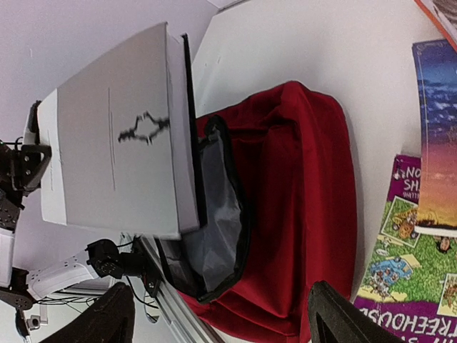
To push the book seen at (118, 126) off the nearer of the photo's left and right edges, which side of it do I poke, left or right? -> Right.
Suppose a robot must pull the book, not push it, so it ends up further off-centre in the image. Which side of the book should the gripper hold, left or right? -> Left.
